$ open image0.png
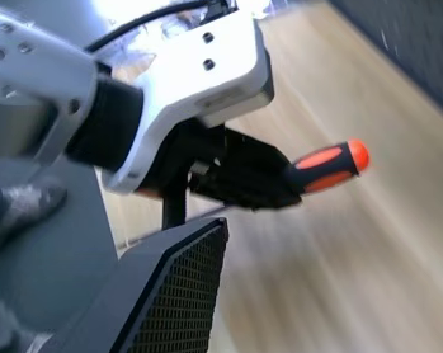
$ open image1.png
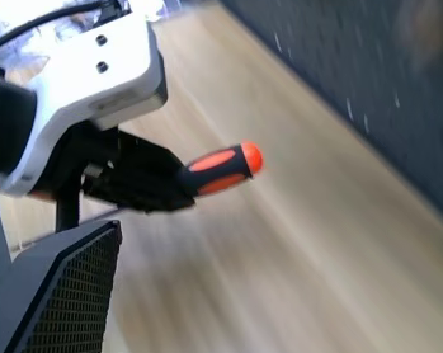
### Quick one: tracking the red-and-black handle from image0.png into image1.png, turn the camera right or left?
left

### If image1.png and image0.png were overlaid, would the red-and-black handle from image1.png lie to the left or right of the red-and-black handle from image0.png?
left

